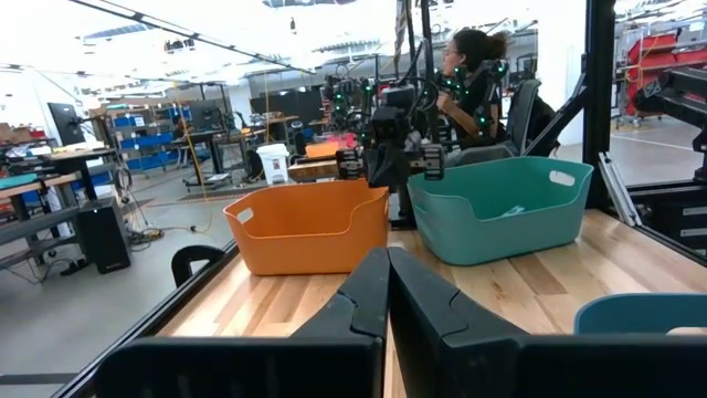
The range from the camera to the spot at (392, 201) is 33.9 inches.
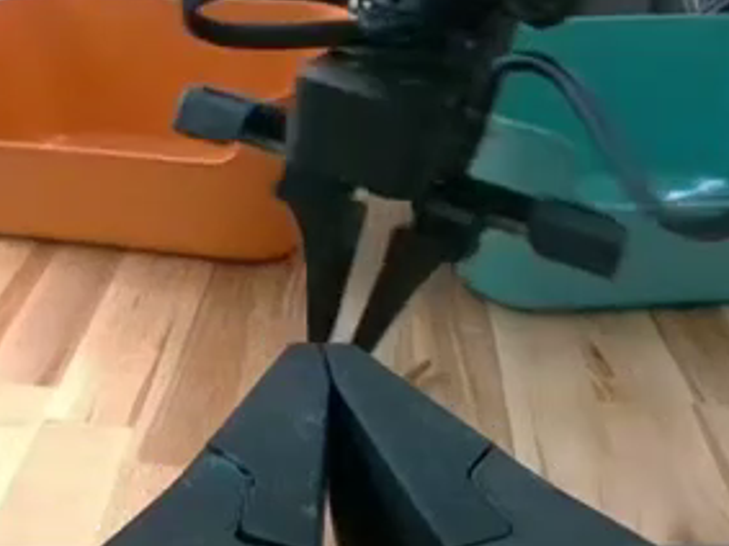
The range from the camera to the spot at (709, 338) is 19.3 inches.
